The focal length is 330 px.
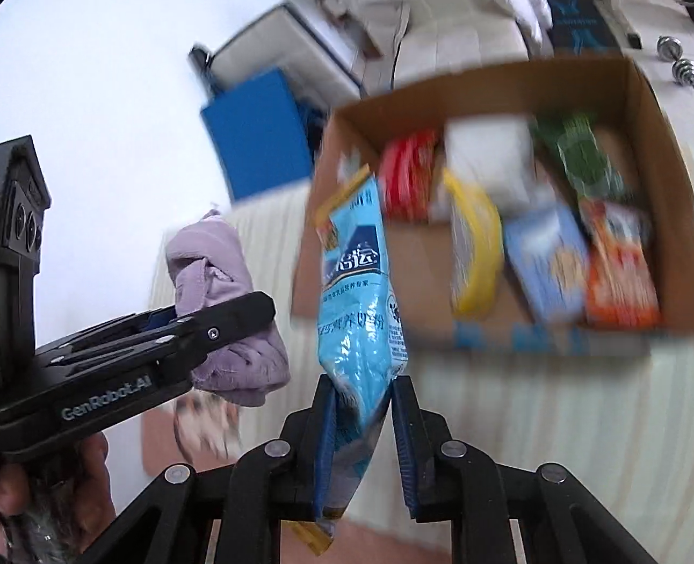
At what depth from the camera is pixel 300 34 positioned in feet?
2.362

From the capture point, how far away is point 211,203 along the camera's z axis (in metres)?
0.967

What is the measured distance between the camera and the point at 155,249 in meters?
0.815

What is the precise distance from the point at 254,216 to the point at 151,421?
24.26 inches

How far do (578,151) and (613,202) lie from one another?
0.058 meters

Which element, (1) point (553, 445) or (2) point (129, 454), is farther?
(2) point (129, 454)

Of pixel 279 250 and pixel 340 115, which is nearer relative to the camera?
pixel 340 115

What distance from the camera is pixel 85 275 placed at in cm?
64.1

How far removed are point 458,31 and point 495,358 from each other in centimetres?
100.7

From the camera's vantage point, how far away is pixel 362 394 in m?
0.098

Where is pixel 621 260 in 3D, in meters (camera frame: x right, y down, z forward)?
(0.225, -0.021, 0.203)

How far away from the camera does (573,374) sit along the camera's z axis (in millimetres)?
247

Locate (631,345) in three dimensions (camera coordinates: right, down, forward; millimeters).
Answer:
(260, 55, 216)

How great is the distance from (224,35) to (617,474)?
148.7 cm

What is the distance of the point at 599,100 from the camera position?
226mm

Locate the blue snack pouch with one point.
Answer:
(358, 311)

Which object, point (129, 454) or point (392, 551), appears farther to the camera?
point (129, 454)

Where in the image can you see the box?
(672, 214)

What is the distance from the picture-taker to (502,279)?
0.300 metres
